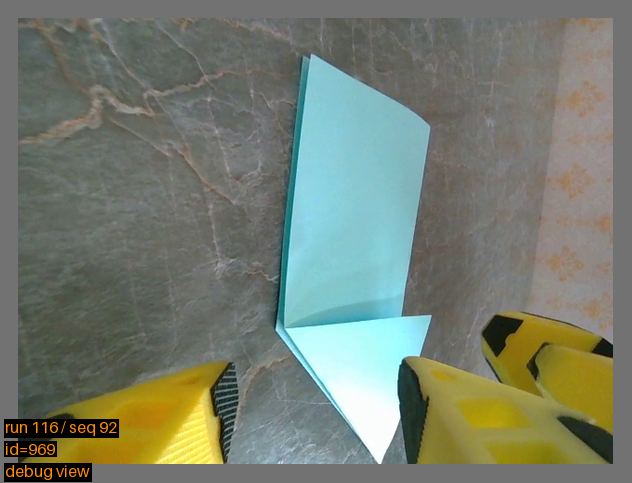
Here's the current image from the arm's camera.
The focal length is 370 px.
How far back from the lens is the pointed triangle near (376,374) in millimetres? 188
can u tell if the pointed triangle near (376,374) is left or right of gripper right
